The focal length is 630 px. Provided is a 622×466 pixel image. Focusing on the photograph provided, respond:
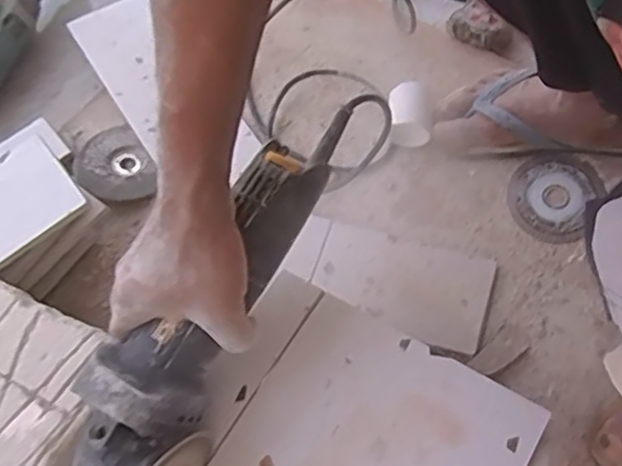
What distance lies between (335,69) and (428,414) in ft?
1.485

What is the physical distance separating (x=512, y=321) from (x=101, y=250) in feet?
1.367

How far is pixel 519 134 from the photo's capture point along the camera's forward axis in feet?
2.078

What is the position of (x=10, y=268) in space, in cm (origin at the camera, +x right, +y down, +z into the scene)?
(-25.3, 3.2, 63.5)

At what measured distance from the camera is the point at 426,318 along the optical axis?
0.584 meters

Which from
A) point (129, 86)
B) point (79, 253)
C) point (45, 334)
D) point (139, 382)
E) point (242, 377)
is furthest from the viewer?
point (129, 86)

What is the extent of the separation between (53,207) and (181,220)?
271mm

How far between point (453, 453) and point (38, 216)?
1.381ft

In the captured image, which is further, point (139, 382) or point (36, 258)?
point (36, 258)

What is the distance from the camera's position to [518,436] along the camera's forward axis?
43.0cm

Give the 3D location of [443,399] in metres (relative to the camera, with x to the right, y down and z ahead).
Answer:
(0.099, 0.123, 0.452)

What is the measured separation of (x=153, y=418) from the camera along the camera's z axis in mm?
425

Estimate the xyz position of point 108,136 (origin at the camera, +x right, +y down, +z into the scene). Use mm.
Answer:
(-206, -103, 751)

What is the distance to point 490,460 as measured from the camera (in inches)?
16.86

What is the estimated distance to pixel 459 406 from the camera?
44.6 cm

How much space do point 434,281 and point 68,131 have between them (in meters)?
0.443

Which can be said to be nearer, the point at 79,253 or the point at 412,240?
the point at 412,240

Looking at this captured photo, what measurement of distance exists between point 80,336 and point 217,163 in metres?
0.228

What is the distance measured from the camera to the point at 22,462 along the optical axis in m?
0.520

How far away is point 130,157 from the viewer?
739mm

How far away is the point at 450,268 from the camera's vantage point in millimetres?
606

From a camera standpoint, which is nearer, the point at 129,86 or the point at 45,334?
the point at 45,334

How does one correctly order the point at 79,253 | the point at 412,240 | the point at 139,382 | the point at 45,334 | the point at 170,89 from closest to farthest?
the point at 170,89
the point at 139,382
the point at 45,334
the point at 412,240
the point at 79,253
